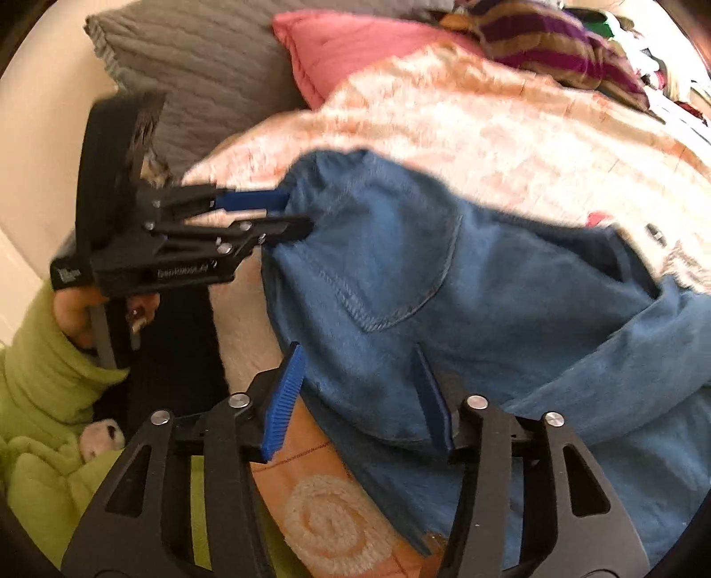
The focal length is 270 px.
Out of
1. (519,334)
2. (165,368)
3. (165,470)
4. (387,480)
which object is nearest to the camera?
(165,470)

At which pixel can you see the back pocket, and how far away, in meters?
(400, 267), 0.174 meters

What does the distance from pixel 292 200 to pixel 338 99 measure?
0.34 meters

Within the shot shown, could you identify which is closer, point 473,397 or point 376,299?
point 473,397

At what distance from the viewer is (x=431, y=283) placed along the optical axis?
15.5 cm

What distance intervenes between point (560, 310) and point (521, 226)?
3.20 inches

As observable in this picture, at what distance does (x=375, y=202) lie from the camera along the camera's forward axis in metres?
0.20

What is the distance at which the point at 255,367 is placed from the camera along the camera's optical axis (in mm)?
168

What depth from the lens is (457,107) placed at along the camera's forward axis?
0.36 meters

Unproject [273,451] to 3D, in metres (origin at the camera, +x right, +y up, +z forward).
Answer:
(-0.024, -0.049, 0.067)

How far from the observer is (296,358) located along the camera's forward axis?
0.11 m

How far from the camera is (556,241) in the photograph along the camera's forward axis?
0.15 meters

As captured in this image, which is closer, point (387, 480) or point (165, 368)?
point (387, 480)

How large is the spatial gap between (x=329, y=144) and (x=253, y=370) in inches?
12.38

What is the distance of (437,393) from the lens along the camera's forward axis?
80 millimetres

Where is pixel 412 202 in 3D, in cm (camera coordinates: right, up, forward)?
(4.5, 6.3, 20.3)

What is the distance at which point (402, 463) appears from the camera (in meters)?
0.10

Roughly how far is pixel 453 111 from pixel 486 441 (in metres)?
0.45
